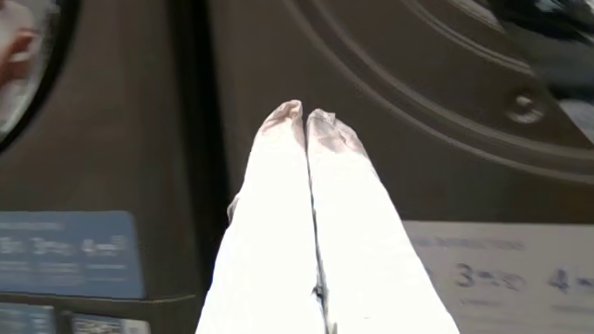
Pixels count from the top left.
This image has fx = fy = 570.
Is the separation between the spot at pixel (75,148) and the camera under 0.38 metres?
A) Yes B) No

B

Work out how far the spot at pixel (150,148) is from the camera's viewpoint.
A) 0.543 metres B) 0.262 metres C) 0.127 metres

A

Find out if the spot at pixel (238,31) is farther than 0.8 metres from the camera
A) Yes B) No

B

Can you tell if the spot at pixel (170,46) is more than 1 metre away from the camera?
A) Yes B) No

B

